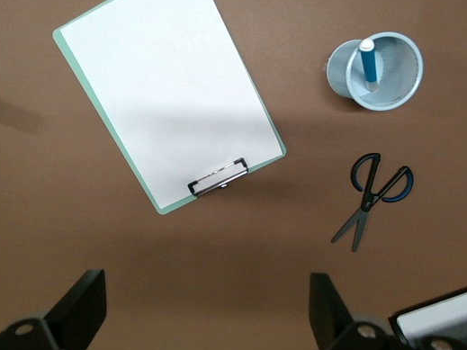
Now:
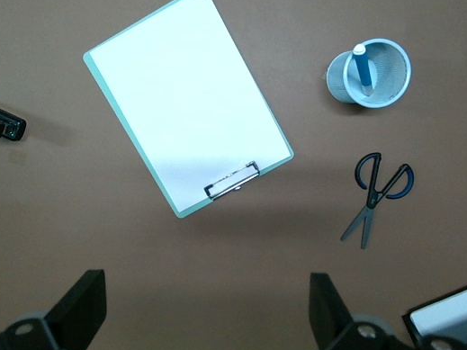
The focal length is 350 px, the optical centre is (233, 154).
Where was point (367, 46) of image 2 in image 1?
[375, 40]
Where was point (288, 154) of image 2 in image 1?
[280, 152]
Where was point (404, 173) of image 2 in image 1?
[403, 175]
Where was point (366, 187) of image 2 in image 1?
[362, 189]
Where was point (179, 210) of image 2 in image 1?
[161, 206]
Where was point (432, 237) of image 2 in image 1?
[427, 242]
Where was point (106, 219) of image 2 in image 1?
[82, 214]
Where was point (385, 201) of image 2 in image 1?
[381, 204]
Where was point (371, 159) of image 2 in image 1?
[369, 160]
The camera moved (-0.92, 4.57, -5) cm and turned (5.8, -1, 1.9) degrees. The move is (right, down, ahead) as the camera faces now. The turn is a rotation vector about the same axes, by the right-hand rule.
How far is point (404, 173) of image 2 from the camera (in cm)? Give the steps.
Match in image 1: (403, 175)
Lens distortion: small
Without the rotation = (403, 175) rotated by (-5.8, 1, -1.9) degrees = (414, 205)
Parallax in y = 205 - 173 = 32 px
Pixels from centre = 205 - 154 = 51 px
Depth = (focal length × move down - pixels from centre × move ahead) / parallax = (350 × 4.57 - 51 × (-5)) / 32 = (1599.5 - (-255)) / 32 = 1854.5 / 32 = 58.0 cm
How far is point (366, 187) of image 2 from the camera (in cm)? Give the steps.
Match in image 1: (362, 189)
Lens distortion: small
Without the rotation = (362, 189) rotated by (-5.8, 1, -1.9) degrees = (373, 221)
Parallax in y = 221 - 187 = 34 px
Pixels from centre = 221 - 154 = 67 px
Depth = (focal length × move down - pixels from centre × move ahead) / parallax = (350 × 4.57 - 67 × (-5)) / 34 = (1599.5 - (-335)) / 34 = 1934.5 / 34 = 56.9 cm
